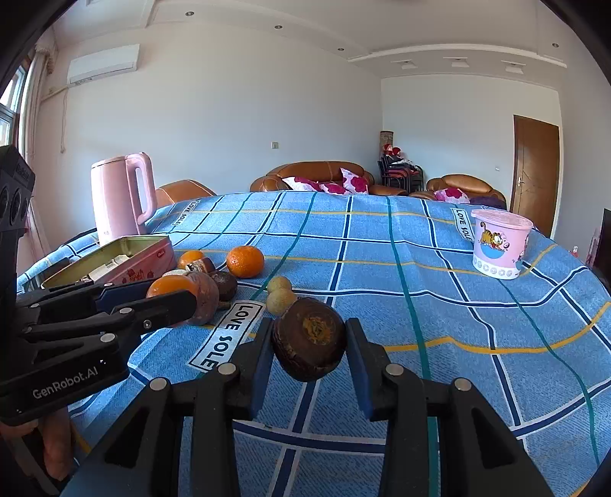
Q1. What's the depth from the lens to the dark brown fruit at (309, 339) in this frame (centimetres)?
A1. about 9.9cm

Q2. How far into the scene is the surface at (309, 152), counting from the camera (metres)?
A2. about 3.041m

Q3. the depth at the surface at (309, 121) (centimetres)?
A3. about 287.5cm

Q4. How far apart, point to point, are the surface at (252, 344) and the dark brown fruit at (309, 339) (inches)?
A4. about 1.0in

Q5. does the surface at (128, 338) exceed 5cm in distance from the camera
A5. yep

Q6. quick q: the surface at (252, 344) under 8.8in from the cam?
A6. yep

